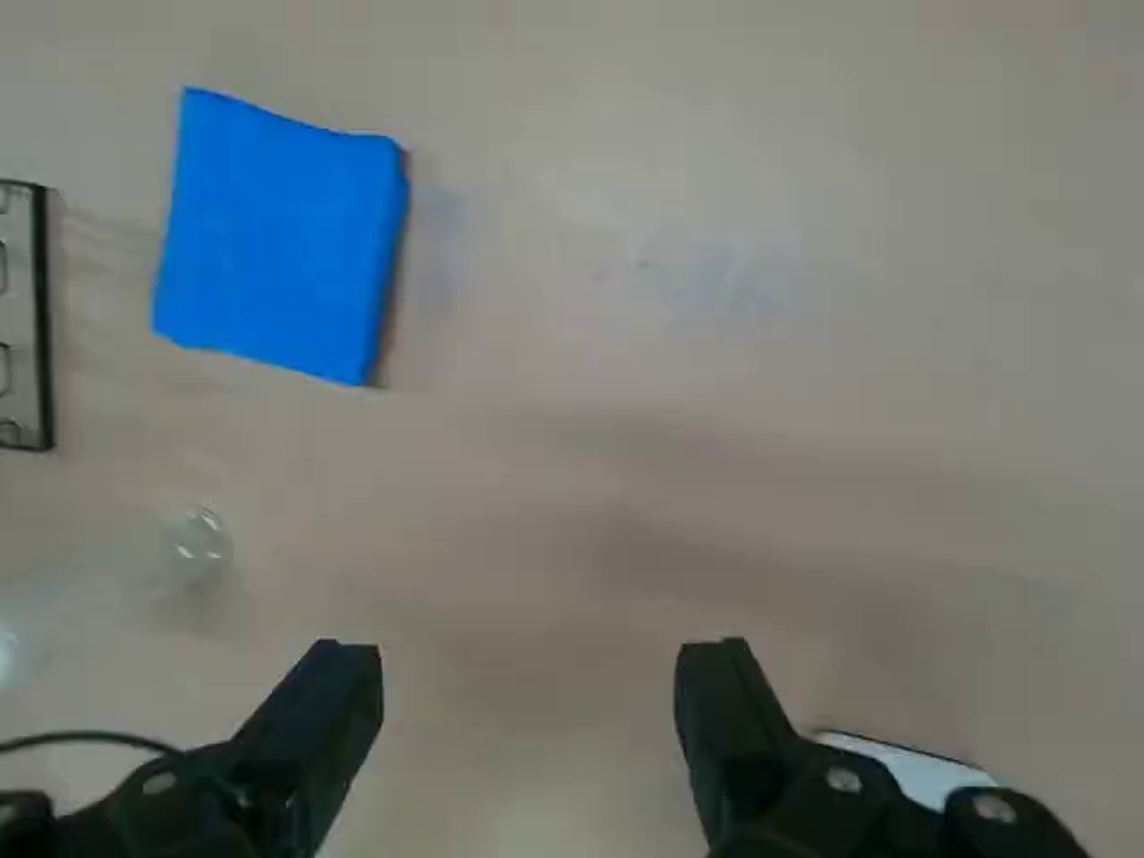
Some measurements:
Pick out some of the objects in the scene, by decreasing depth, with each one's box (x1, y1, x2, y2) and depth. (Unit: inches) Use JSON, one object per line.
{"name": "clear glass", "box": [0, 508, 232, 690], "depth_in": 24.1}
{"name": "gray metal plate", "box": [0, 181, 54, 449], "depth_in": 23.7}
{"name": "blue folded cloth", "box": [152, 88, 409, 384], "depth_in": 19.9}

